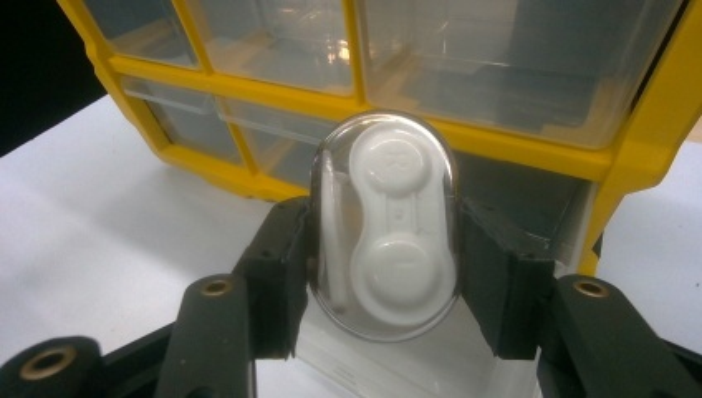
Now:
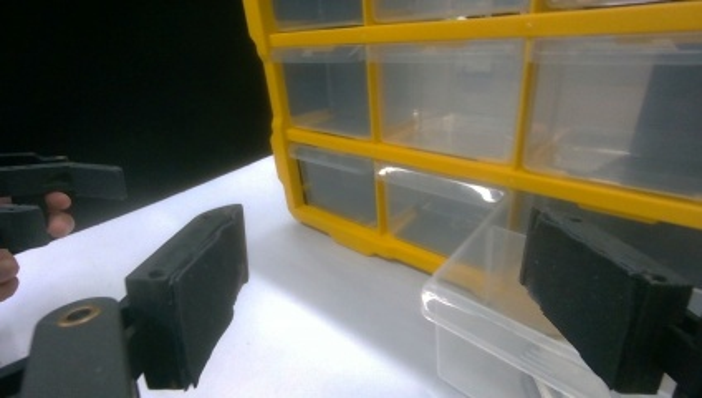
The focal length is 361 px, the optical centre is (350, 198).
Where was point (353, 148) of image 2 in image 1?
[187, 81]
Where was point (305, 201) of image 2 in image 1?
[169, 140]
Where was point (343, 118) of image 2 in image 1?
[165, 42]
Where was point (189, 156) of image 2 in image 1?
[20, 94]
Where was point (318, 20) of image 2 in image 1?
out of view
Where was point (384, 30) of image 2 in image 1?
out of view
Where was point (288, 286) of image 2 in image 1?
[158, 250]
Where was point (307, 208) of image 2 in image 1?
[173, 148]
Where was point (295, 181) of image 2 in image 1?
[147, 120]
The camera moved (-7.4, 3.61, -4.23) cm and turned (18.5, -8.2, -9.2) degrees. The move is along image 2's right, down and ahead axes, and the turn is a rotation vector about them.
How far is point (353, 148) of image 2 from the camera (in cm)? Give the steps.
Same point in image 1: (187, 81)
Lens distortion: small
Corrected for the turn = (187, 81) rotated by (-18.5, 8.2, 9.2) degrees = (263, 186)
Parallax in x = 263 − 353 = -90 px
Pixels from centre = 263 − 350 = -87 px
Depth = (focal length × move right − pixels from centre × move ahead) ÷ parallax = (361 × (-7.4) − (-87) × (-4.23)) ÷ (-90) = (-2671.4 − 368.01) ÷ (-90) = -3039.41 ÷ (-90) = 33.8 cm
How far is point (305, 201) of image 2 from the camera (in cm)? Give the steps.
Same point in image 1: (169, 140)
Lens distortion: small
Corrected for the turn = (169, 140) rotated by (-18.5, 8.2, 9.2) degrees = (233, 235)
Parallax in x = 233 − 305 = -72 px
Pixels from centre = 233 − 350 = -117 px
Depth = (focal length × move right − pixels from centre × move ahead) ÷ parallax = (361 × (-7.4) − (-117) × (-4.23)) ÷ (-72) = (-2671.4 − 494.91) ÷ (-72) = -3166.31 ÷ (-72) = 44.0 cm
